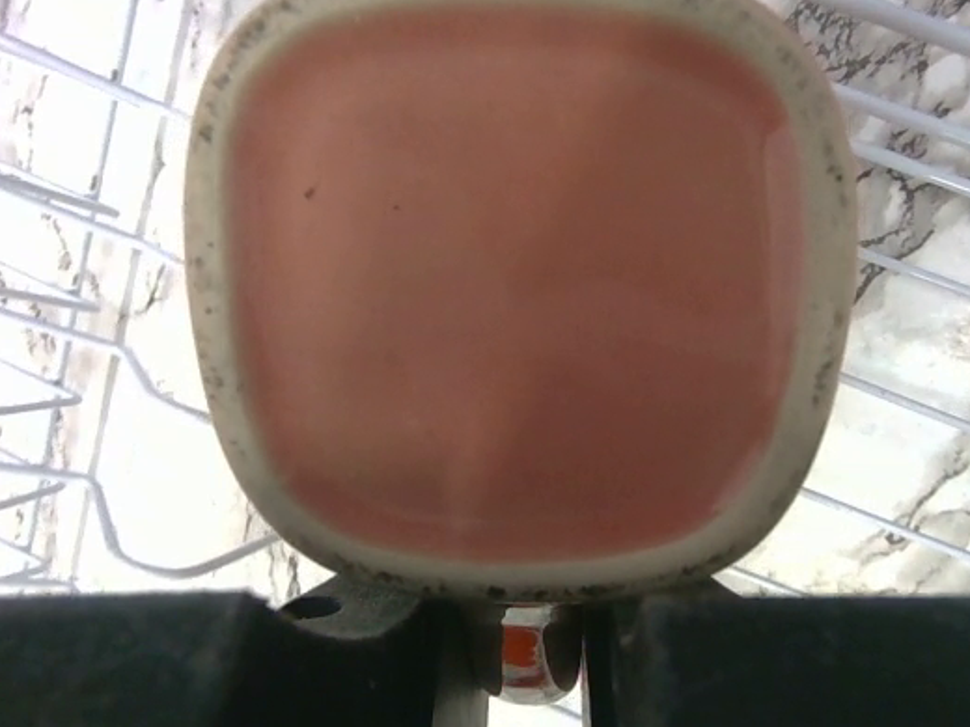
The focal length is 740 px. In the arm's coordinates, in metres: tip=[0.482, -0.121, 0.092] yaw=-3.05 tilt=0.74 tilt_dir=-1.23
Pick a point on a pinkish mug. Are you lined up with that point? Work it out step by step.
Pinkish mug: pixel (508, 276)
Where the gripper would land if lowered vertically: (603, 400)
Gap right in the image ≈ 0.015 m (measured in the arm's xy plane; from this camera angle, the point appears left of the landing spot)
Gap up in the image ≈ 0.041 m
Image right, in the arm's axes = (cos(yaw), sin(yaw)) = (cos(-3.05), sin(-3.05)) = (-0.996, -0.091)
Image up, in the arm's axes = (-sin(yaw), cos(yaw)) = (0.091, -0.996)
Move = gap right × image right + gap up × image up = 0.015 × (-0.996, -0.091) + 0.041 × (0.091, -0.996) = (-0.011, -0.042) m
Goal = tip + move = (0.482, -0.121) + (-0.011, -0.042) = (0.471, -0.163) m
Length of the move = √((-0.011)² + (-0.042)²) = 0.043 m
Lined up (within 0.02 m)? 0.043 ≥ 0.02, so no
